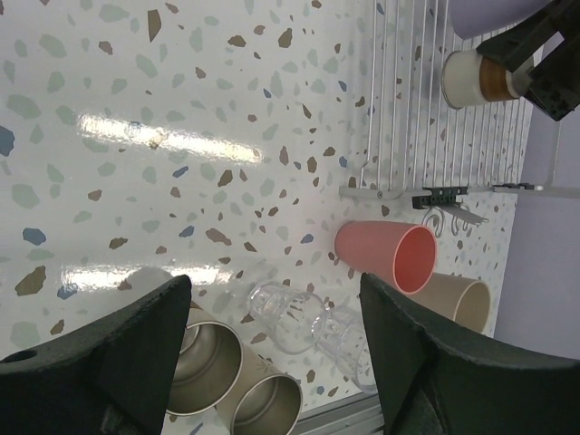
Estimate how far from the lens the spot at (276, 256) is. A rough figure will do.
0.41 m.

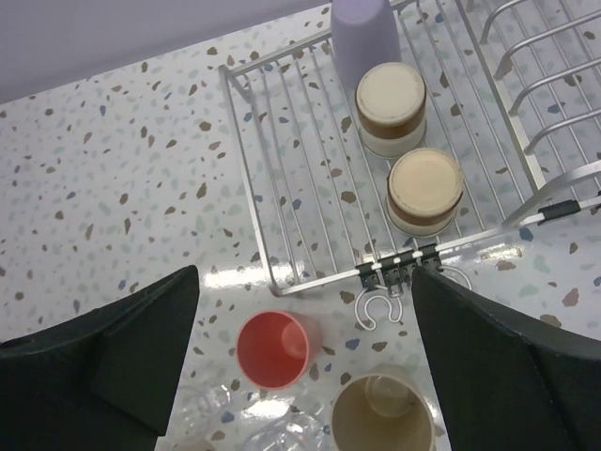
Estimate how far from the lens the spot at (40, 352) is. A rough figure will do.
0.07 m.

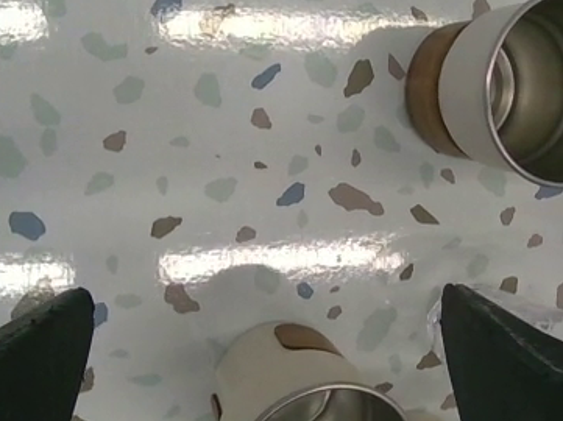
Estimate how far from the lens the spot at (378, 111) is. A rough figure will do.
0.30 m.

